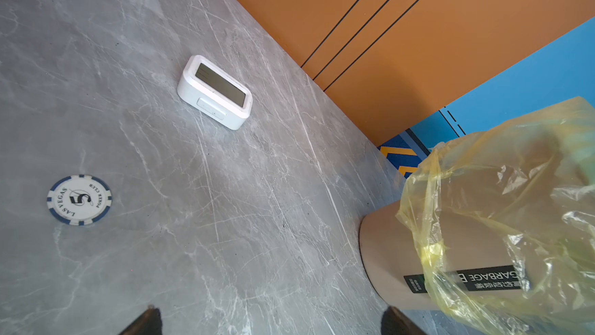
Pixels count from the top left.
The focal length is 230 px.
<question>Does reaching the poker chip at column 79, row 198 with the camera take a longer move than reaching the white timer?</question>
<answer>no</answer>
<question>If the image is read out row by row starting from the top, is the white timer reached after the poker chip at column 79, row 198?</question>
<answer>no</answer>
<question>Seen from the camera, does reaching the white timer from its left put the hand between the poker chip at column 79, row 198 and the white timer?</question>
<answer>yes</answer>
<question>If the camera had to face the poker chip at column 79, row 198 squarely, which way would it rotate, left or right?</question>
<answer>left</answer>
